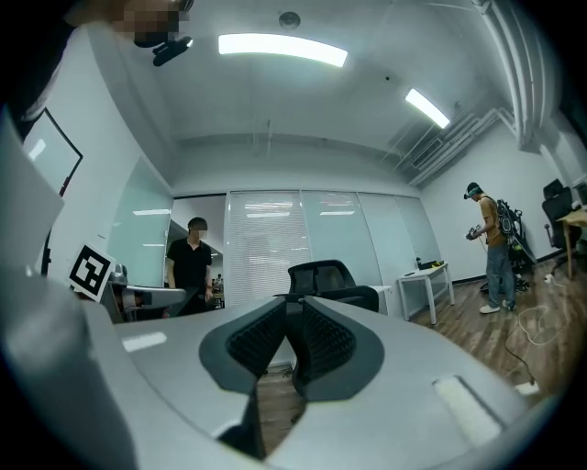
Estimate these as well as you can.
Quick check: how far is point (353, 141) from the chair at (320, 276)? approx. 282.5 centimetres
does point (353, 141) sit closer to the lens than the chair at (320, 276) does no
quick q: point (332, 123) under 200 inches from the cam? yes
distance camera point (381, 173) approx. 267.8 centimetres
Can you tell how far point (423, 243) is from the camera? approx. 224.6 centimetres
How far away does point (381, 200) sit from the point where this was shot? approx. 238.5 centimetres
